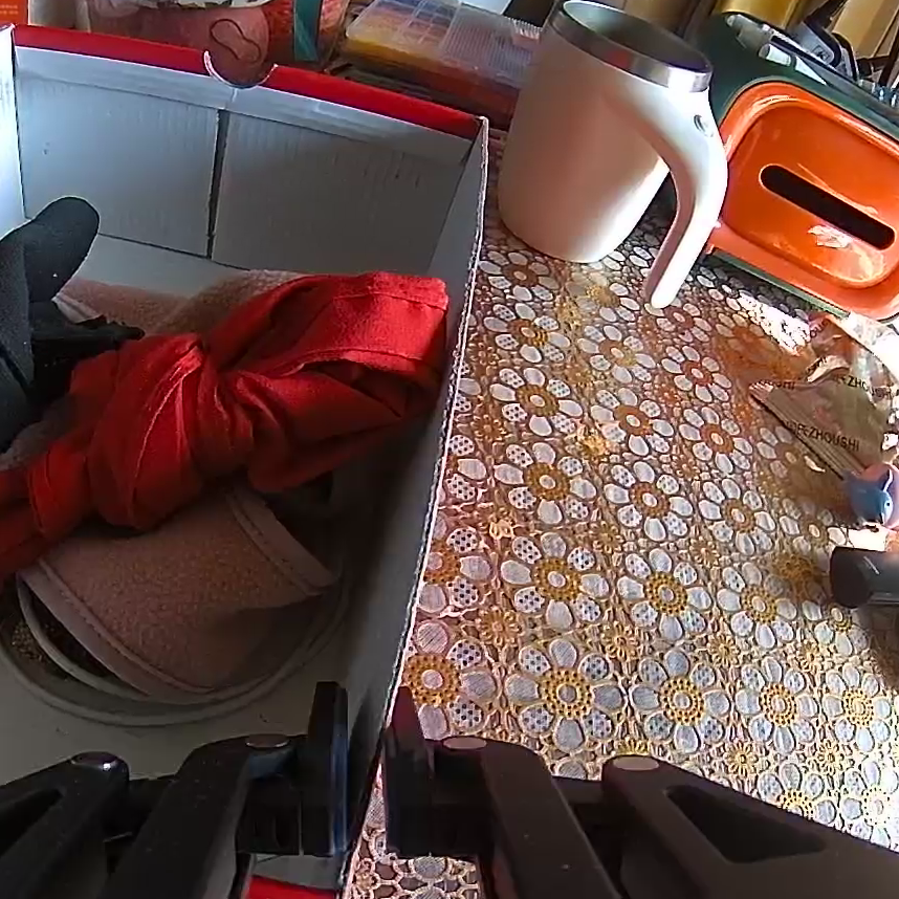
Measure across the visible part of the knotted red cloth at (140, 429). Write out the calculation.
Physical size ≈ 4.6 cm
Edge pixels: (109, 353), (175, 511)
Size in pixels = √((175 − 109)² + (511 − 353)²) = 171 px
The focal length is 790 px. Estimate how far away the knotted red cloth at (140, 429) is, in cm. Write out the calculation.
Depth = focal length × physical size ÷ size in pixels = 790 × 4.6 ÷ 171 = 21.3 cm
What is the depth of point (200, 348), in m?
0.199
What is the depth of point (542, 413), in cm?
34.8
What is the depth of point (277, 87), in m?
0.276
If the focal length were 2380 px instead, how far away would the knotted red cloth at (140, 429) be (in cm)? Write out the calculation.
Depth = focal length × physical size ÷ size in pixels = 2380 × 4.6 ÷ 171 = 64.0 cm
